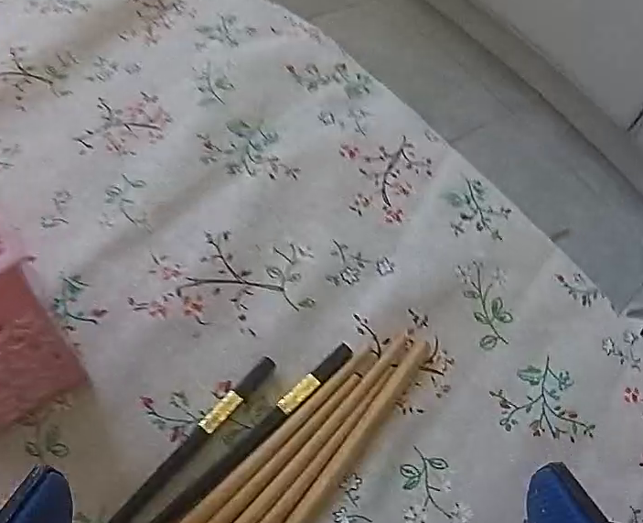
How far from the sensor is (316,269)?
0.885 feet

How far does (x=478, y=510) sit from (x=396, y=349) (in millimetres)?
82

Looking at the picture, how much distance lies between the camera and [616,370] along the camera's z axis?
26.5 cm

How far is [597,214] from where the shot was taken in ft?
2.249

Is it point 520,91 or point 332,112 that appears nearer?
point 332,112

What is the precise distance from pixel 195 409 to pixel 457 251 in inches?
5.95

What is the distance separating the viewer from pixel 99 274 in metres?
0.252

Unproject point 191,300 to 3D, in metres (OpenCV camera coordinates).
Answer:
(-0.059, 0.017, 0.251)

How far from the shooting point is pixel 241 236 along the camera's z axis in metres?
0.272

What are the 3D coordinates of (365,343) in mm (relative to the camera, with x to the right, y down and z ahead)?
(20, 37, 254)

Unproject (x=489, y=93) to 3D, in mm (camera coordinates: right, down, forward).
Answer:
(244, -246, 772)

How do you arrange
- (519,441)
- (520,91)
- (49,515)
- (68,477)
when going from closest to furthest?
(49,515) → (68,477) → (519,441) → (520,91)

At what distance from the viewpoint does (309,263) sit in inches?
10.66

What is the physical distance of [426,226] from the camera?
11.46 inches

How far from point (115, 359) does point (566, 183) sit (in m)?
0.648

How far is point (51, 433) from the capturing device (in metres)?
0.212

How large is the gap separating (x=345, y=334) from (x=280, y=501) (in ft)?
0.266

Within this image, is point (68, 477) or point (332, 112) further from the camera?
point (332, 112)

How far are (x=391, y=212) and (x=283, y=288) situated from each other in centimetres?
7.4

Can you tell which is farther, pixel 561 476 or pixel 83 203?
pixel 83 203

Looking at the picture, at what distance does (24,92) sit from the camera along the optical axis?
0.302 metres

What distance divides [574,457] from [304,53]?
284 mm

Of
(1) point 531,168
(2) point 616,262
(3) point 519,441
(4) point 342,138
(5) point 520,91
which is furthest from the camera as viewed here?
(5) point 520,91
